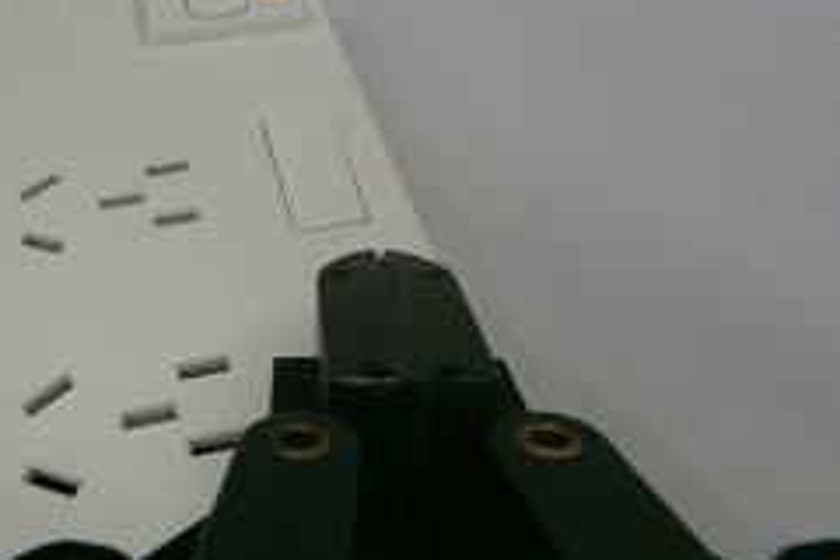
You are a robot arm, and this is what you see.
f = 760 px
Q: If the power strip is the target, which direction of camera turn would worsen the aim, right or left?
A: right
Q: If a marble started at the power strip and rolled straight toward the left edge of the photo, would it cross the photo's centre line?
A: no
